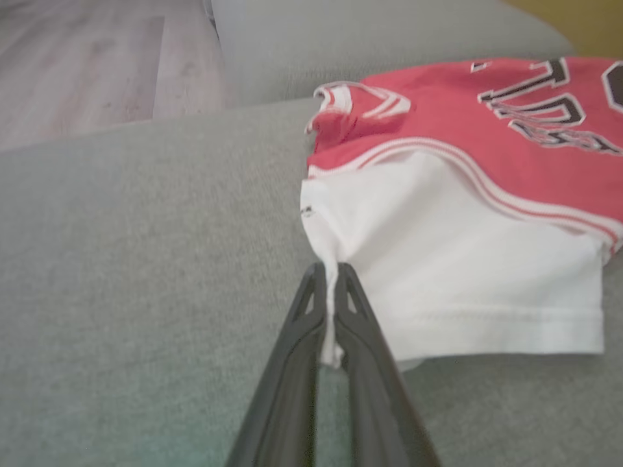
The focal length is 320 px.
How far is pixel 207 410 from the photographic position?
0.099 meters

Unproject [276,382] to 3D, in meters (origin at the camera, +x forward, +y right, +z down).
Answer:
(0.063, -0.007, 0.030)

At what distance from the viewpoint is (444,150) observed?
0.149m

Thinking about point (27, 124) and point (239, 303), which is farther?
point (27, 124)

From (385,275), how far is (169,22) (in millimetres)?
2070

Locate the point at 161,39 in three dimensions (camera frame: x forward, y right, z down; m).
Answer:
(1.512, -0.693, -0.896)

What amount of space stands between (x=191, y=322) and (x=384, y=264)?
7.6 cm

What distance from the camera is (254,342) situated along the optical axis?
113 millimetres

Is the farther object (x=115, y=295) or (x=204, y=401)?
(x=115, y=295)

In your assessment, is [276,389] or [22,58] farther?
[22,58]

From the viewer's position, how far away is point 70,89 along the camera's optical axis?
1.164 meters

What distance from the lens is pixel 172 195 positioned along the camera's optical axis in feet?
0.571

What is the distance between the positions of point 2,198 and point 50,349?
0.126 meters

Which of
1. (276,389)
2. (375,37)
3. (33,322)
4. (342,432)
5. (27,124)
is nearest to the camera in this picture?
(276,389)

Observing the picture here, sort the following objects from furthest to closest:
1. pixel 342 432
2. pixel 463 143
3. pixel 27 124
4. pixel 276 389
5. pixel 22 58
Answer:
pixel 22 58 > pixel 27 124 > pixel 463 143 > pixel 342 432 > pixel 276 389

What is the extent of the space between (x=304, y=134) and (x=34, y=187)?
0.166 m

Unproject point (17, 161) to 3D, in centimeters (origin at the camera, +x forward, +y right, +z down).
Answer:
(22.0, -20.0, -4.9)

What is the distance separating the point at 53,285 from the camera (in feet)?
0.444

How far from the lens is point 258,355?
110 millimetres

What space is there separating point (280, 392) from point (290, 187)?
0.126 meters

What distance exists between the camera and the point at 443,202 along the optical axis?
0.445ft

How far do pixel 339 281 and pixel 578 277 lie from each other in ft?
0.308

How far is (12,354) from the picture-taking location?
11.5 centimetres
